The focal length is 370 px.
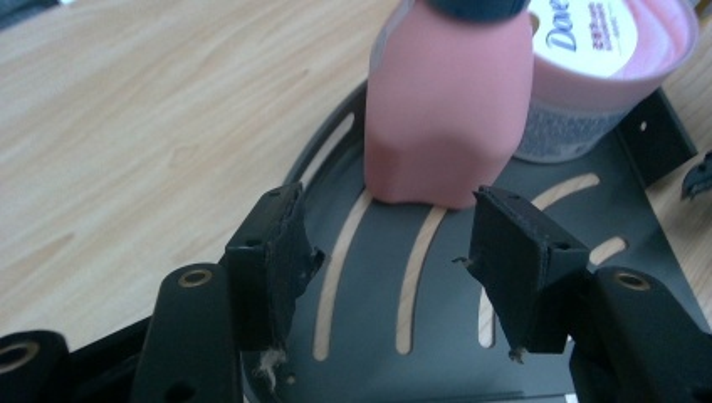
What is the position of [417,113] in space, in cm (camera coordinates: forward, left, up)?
(14.4, -2.4, 3.5)

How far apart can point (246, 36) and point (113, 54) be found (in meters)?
0.097

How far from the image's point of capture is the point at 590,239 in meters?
0.199

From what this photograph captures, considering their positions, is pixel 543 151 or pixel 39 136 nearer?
pixel 543 151

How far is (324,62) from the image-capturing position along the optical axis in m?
0.261

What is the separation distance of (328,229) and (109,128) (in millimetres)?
161

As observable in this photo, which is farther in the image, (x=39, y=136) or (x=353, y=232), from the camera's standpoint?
(x=39, y=136)

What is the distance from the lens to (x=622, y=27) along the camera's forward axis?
0.171 metres

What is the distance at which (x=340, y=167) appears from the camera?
8.58 inches

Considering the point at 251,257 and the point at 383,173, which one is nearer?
the point at 251,257

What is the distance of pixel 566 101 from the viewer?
173mm

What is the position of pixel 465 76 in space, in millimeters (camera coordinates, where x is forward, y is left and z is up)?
(135, -41, 47)

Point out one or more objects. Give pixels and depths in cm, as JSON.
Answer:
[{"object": "dark slotted metal shelf", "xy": [373, 303], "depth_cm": 18.5}, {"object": "pink bottle", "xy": [449, 108], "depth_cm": 14.1}, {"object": "pink-lidded Dove jar", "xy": [605, 57], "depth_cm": 16.3}]

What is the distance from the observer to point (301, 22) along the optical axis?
28.0cm

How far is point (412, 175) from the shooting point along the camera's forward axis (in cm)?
17.7

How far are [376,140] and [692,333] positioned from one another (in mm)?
123

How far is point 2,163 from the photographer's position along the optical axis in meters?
0.223

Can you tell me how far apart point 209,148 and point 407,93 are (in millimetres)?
142
